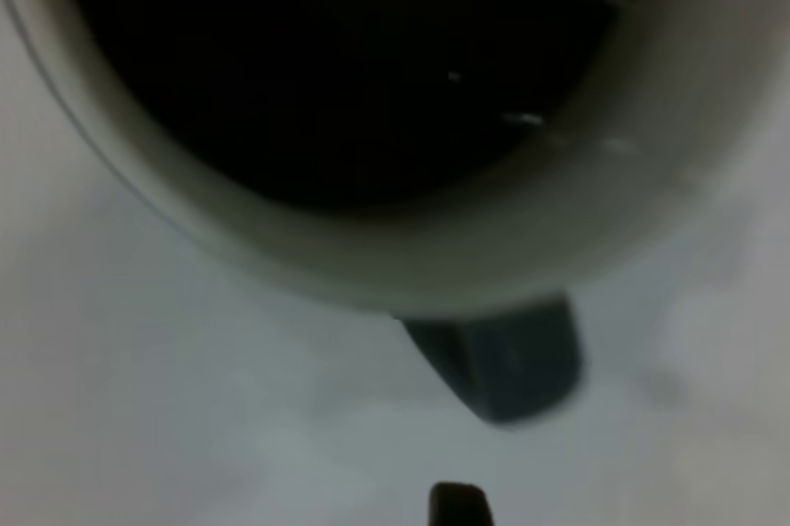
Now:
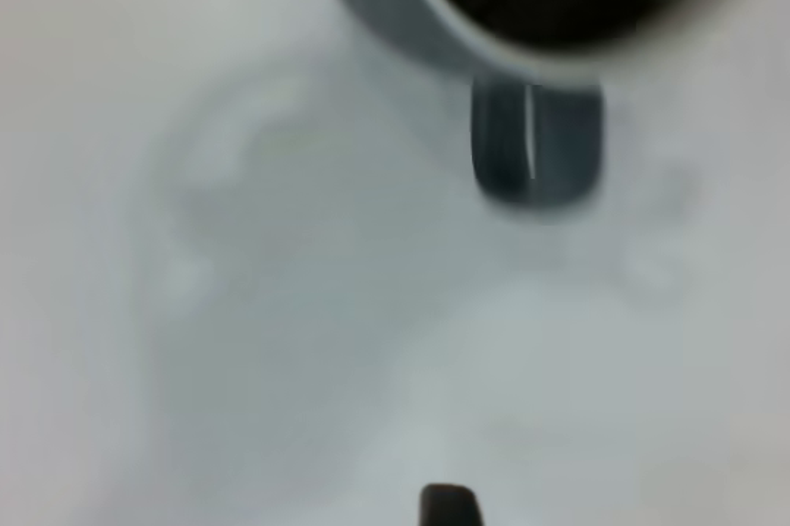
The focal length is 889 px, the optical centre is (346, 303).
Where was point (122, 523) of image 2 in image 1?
out of view
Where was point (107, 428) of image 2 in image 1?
out of view
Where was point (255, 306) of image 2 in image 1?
out of view
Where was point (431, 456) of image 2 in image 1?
out of view
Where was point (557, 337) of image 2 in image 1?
out of view
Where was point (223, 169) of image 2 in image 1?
out of view
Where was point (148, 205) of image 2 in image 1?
out of view
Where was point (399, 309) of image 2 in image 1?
out of view
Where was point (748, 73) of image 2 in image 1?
out of view
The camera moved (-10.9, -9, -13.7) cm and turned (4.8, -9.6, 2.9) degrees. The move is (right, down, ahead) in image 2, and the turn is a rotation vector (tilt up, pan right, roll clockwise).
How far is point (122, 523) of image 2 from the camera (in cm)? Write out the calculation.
Match in image 1: out of view, so can't triangulate
Depth by eye ≈ 30.7 cm
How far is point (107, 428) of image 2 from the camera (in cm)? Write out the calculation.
Match in image 1: out of view, so can't triangulate
Depth by eye ≈ 29.3 cm
